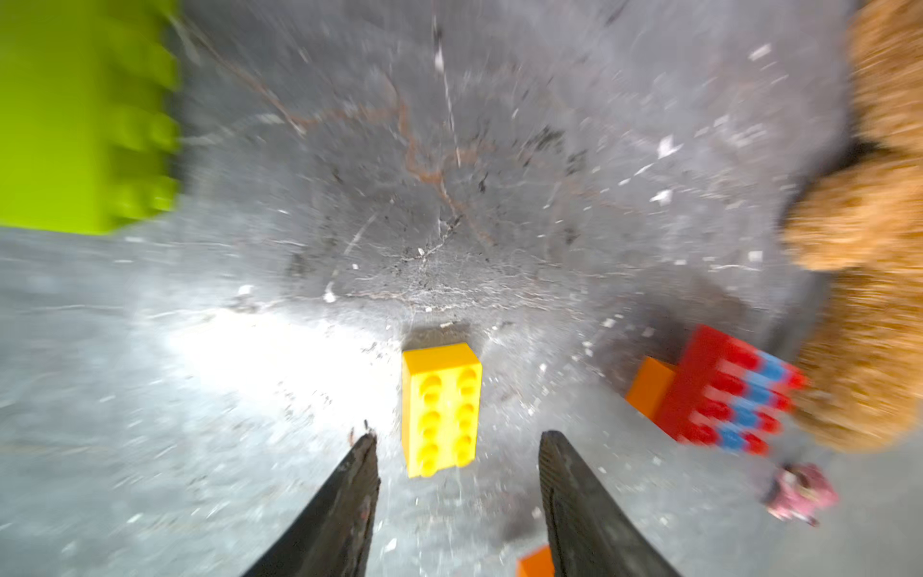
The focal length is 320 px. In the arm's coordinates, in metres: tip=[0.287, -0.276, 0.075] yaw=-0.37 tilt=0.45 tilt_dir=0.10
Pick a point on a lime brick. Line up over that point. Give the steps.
Lime brick: at (84, 114)
Going straight down, the gripper lands at: (421, 380)
Error right in the image: about -0.077 m
Error up in the image: about 0.087 m
Image right, in the arm's axes = (cos(yaw), sin(yaw)) = (cos(-0.37), sin(-0.37)) = (0.932, -0.362)
Image up, in the arm's axes = (-sin(yaw), cos(yaw)) = (0.362, 0.932)
Move = error right * image right + error up * image up = -0.077 * (0.932, -0.362) + 0.087 * (0.362, 0.932) = (-0.040, 0.109) m
Goal = tip + move = (0.287, -0.276) + (-0.040, 0.109) = (0.247, -0.167) m
Distance to move = sqrt((-0.040)^2 + 0.109^2) = 0.116 m
Already lined up (within 0.02 m)? 0.116 >= 0.02, so no
